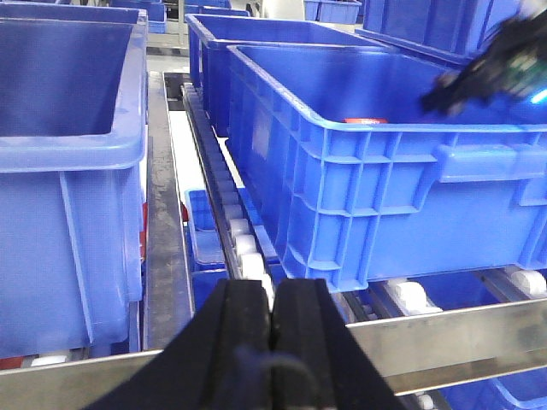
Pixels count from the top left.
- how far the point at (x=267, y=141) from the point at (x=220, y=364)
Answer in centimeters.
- Straight line: 38.4 cm.
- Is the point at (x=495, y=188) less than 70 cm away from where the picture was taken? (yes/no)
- yes
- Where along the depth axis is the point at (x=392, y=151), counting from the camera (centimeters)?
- Around 33.6 cm.
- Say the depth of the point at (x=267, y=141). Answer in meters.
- 0.454 m or so.
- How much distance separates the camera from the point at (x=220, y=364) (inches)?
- 3.1 in.
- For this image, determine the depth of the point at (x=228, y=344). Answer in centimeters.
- I'd say 8.6 cm.
